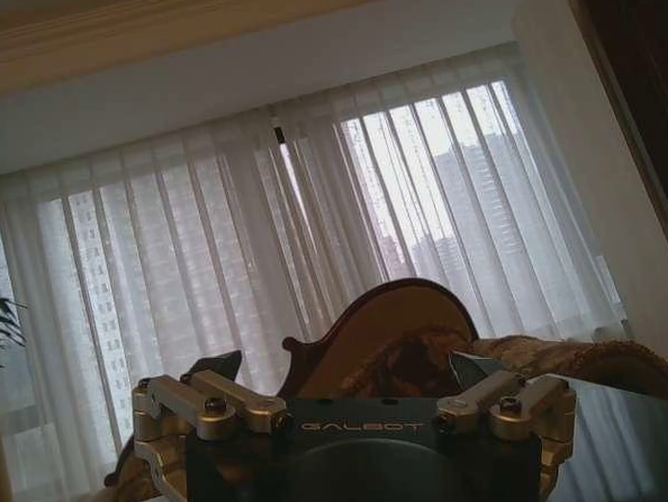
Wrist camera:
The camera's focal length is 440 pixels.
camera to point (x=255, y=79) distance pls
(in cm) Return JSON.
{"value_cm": 228.2}
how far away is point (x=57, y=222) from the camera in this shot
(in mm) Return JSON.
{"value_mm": 2593}
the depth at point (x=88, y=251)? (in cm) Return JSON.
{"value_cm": 256.9}
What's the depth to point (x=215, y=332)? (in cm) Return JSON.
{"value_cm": 252.7}
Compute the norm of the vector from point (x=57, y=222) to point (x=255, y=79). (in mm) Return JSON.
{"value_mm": 1473}
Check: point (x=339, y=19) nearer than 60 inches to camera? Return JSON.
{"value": false}
